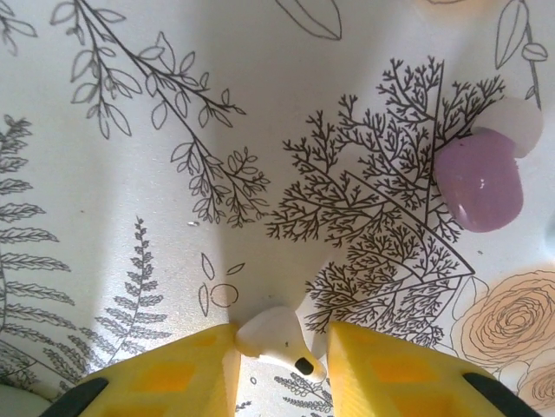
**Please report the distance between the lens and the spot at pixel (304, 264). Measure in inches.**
3.3in

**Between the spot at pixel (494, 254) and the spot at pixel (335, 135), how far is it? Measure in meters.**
0.058m

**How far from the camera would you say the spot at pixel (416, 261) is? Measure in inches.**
3.5in

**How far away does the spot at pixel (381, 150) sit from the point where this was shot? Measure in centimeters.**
7.4cm

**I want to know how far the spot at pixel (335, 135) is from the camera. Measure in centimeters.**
7.1cm

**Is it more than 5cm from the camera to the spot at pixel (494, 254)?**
yes

